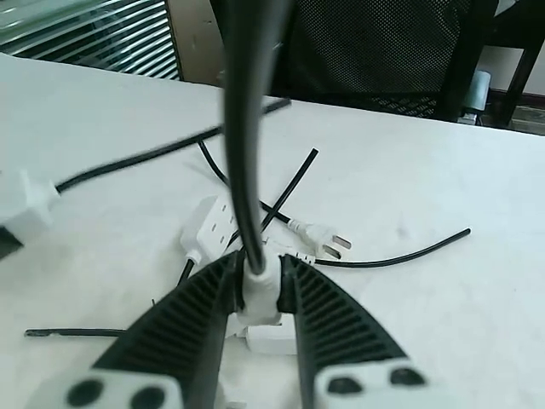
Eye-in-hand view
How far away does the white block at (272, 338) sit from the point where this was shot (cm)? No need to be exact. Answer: 22 cm
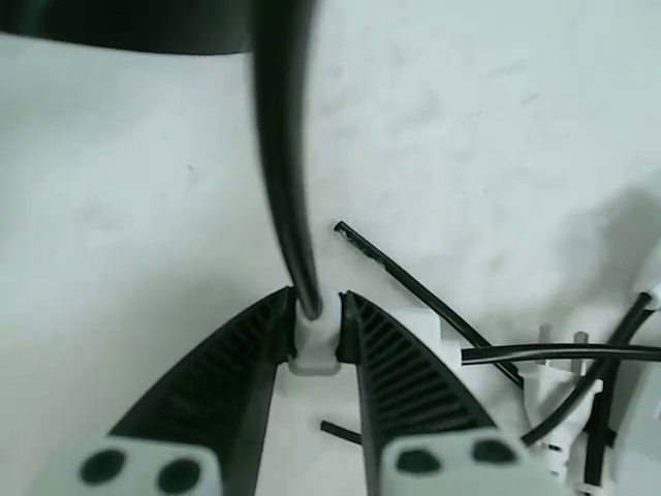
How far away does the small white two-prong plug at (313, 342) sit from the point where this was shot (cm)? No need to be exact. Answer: 12 cm
